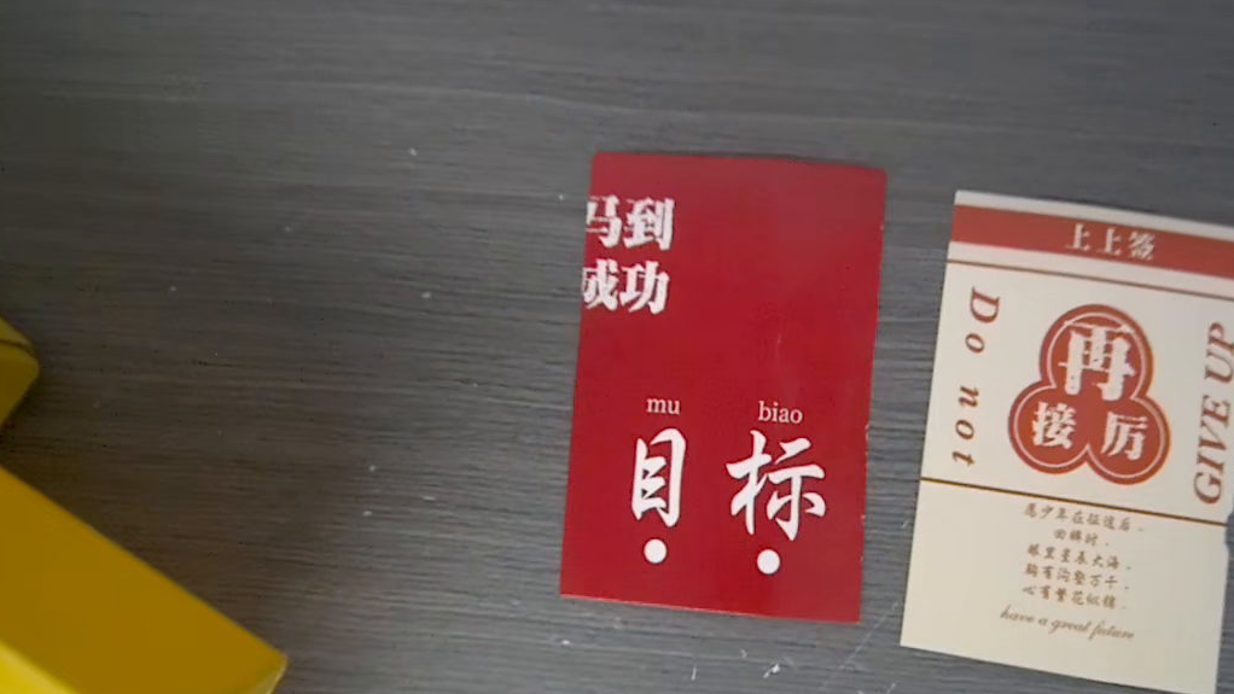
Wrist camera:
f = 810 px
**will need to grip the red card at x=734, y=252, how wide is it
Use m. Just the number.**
0.096

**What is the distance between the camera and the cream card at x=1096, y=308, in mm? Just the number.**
261

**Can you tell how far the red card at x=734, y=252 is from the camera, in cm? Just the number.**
26.9

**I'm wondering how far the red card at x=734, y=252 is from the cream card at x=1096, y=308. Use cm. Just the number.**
11.8

